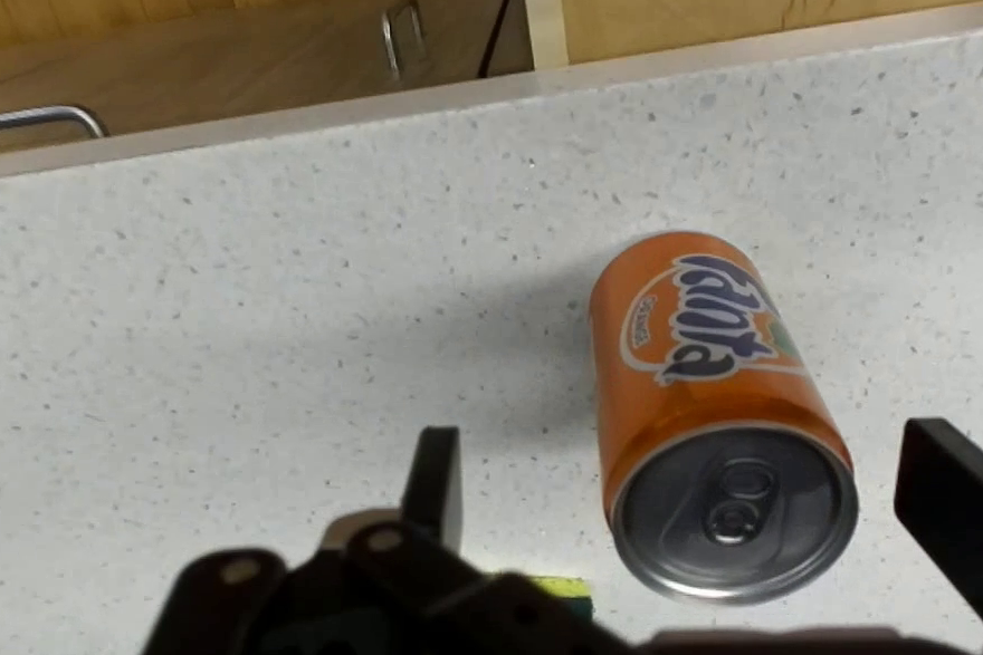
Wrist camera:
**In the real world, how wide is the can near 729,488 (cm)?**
about 5.1 cm

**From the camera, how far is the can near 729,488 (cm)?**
about 17.7 cm

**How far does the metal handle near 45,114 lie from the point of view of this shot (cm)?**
about 35.9 cm

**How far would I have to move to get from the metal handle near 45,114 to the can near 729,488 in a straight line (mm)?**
about 343 mm

